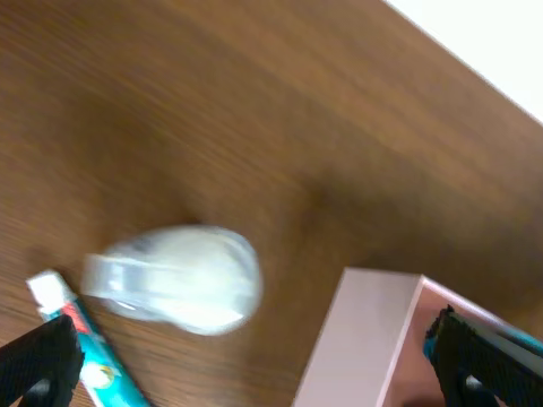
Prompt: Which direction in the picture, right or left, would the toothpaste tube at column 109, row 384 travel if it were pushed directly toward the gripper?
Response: right

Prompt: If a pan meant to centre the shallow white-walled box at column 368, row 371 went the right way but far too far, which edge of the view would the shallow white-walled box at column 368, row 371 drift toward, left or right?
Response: left

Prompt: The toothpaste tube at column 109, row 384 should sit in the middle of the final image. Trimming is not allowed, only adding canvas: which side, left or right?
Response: left

